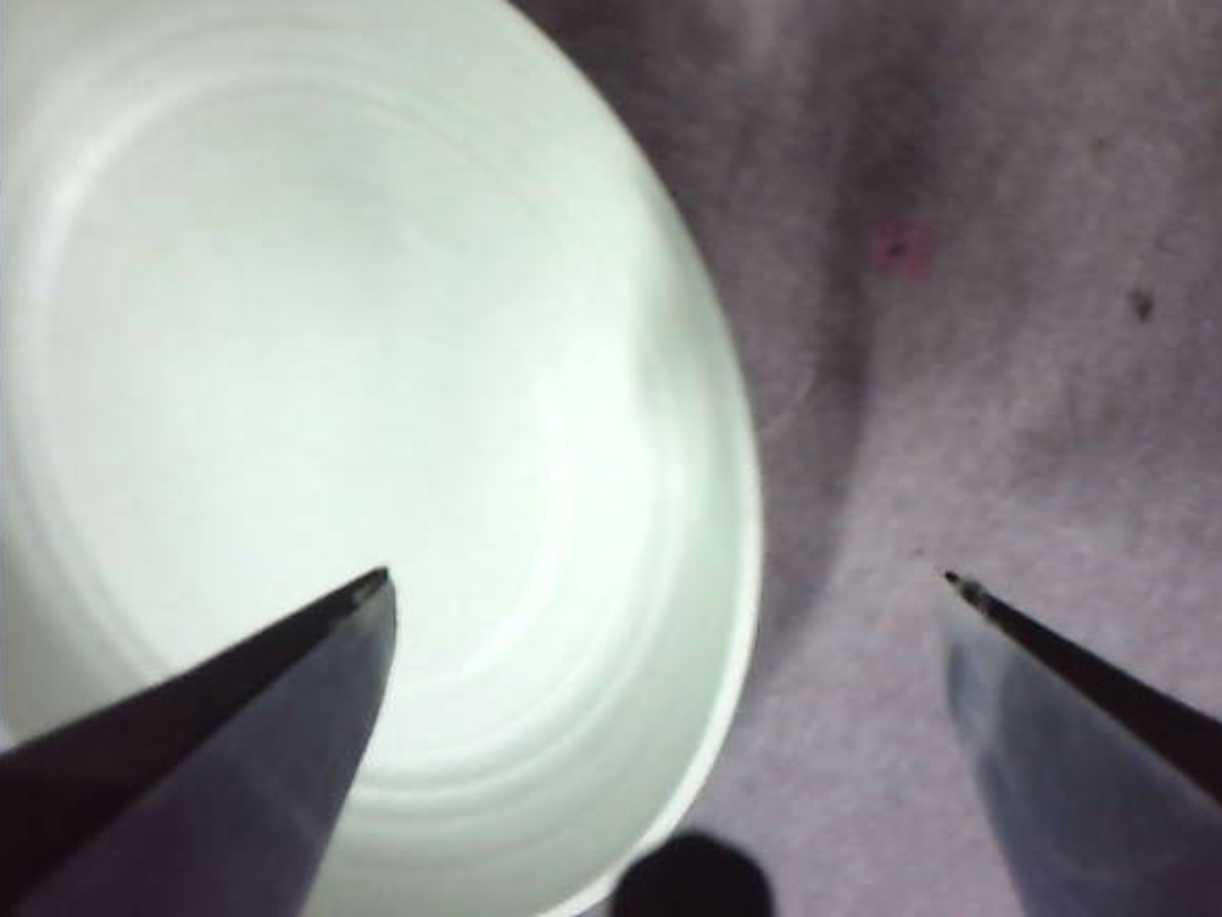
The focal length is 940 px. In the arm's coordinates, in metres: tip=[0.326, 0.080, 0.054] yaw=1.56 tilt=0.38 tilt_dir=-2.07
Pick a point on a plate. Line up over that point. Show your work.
Plate: pixel (358, 298)
Where the gripper would land: (750, 515)
Offset right in the image ≈ -0.082 m
Offset up in the image ≈ 0.035 m
Image right, in the arm's axes = (cos(yaw), sin(yaw)) = (cos(1.56), sin(1.56)) = (0.011, 1.000)
Image up, in the arm's axes = (-sin(yaw), cos(yaw)) = (-1.000, 0.011)
Move = offset right × image right + offset up × image up = -0.082 × (0.011, 1.000) + 0.035 × (-1.000, 0.011) = (-0.036, -0.082) m
Target = tip + move = (0.326, 0.080) + (-0.036, -0.082) = (0.290, -0.002) m
Length of the move = √((-0.036)² + (-0.082)²) = 0.090 m
Lined up before moving (within 0.02 m)? 0.090 ≥ 0.02, so no
